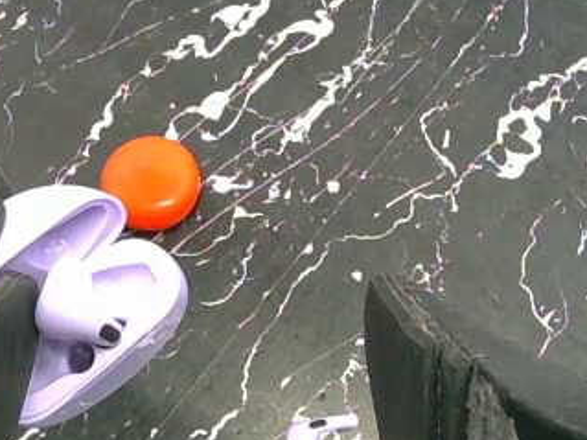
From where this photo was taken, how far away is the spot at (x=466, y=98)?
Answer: about 15.4 inches
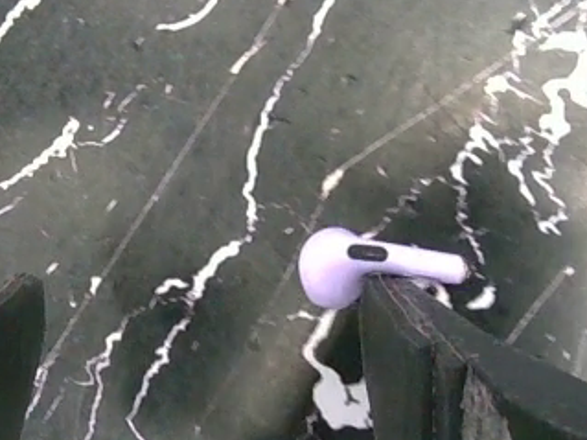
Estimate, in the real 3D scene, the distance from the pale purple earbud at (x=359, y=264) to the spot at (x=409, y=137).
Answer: about 1.1 inches
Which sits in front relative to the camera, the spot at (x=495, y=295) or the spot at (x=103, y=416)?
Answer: the spot at (x=495, y=295)
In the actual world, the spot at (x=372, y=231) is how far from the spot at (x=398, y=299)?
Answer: about 1.3 inches
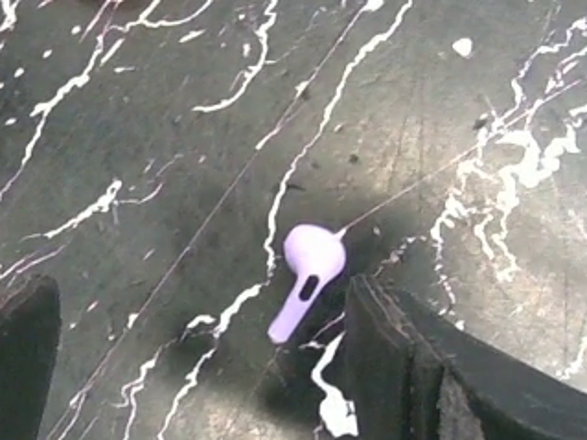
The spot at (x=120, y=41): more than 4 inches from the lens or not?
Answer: yes
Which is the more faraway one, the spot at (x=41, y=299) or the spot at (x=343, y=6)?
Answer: the spot at (x=343, y=6)
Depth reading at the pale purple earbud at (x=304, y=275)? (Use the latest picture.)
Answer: about 7.8 inches
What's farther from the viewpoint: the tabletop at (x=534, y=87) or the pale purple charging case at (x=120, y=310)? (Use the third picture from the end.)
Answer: the tabletop
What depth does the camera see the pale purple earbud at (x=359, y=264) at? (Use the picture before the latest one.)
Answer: about 5.9 inches
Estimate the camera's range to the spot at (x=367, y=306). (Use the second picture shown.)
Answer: about 5.6 inches
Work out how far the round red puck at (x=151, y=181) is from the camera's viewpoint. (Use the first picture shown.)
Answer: about 13.7 inches
